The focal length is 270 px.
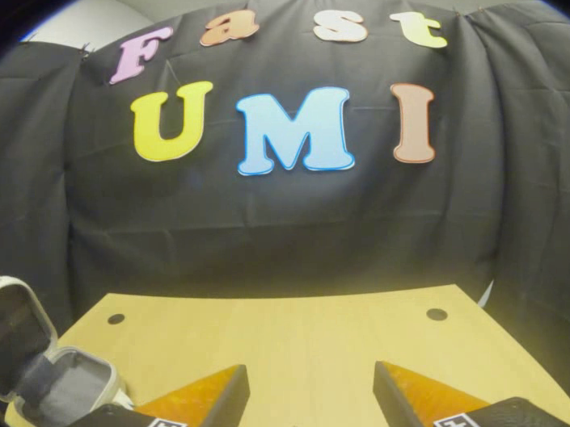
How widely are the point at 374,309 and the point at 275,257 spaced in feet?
1.132

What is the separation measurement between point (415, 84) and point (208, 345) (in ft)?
3.356

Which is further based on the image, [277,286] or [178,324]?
[277,286]

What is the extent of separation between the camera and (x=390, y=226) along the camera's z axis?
0.731 metres

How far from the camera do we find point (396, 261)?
28.98 inches

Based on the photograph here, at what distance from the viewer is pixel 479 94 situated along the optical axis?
63.9 cm

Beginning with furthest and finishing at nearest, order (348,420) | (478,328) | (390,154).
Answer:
(390,154), (478,328), (348,420)

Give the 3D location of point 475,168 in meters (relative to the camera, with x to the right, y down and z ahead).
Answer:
(0.616, -0.198, 0.675)

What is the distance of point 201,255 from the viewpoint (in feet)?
2.573

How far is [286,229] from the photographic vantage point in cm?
75.6

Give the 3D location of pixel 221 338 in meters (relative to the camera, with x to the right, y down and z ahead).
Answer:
(-0.136, 0.282, 0.459)

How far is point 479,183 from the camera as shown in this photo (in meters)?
0.677

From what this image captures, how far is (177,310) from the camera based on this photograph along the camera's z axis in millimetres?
560

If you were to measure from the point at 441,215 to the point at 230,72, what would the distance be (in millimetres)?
874

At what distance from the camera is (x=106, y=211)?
0.814 metres

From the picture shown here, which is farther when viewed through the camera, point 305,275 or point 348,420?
point 305,275

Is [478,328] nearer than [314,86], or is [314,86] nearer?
[478,328]

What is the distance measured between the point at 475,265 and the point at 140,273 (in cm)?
119.2

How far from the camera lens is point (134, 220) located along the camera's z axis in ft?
2.629

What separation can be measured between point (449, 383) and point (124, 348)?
64.2 cm

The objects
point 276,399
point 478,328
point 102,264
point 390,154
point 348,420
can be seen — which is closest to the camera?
point 348,420

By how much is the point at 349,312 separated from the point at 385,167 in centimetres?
48.1

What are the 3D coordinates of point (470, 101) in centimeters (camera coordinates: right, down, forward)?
(61.9, -48.3, 65.0)
